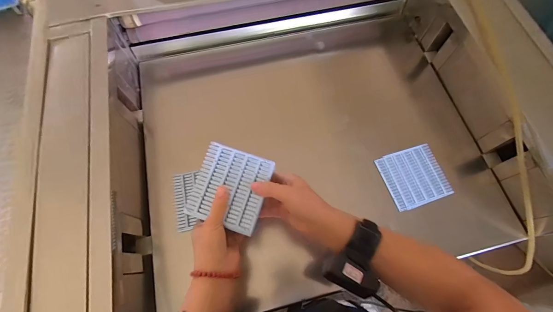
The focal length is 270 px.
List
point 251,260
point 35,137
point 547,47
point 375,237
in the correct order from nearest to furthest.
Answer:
point 375,237, point 35,137, point 547,47, point 251,260

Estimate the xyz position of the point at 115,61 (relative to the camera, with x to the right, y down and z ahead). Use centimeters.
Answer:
(-31.9, -18.7, 54.4)

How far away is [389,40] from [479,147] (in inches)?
16.32

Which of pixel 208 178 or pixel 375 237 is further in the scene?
pixel 208 178

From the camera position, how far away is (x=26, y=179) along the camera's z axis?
425 mm

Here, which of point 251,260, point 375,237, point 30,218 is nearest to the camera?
point 375,237

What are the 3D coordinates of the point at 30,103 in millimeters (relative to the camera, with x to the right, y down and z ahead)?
(-423, -90, 472)

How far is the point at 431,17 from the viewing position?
64.0 cm

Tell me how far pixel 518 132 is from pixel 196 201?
21.80 inches

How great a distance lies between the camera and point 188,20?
0.647 m

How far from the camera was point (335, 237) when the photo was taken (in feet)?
1.269

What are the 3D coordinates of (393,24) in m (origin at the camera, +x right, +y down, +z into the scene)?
(0.338, -0.378, 0.792)

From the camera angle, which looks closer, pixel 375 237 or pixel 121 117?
pixel 375 237

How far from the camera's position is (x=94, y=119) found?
0.466m

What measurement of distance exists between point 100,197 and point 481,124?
710 mm

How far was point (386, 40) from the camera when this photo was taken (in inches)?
32.49

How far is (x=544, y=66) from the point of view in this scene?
1.716 feet

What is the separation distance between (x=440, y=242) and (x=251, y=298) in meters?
0.470

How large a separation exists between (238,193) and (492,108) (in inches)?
19.99

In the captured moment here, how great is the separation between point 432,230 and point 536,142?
1.024ft

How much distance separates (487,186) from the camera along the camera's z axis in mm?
572

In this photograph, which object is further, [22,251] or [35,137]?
[35,137]

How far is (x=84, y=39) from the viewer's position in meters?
0.531
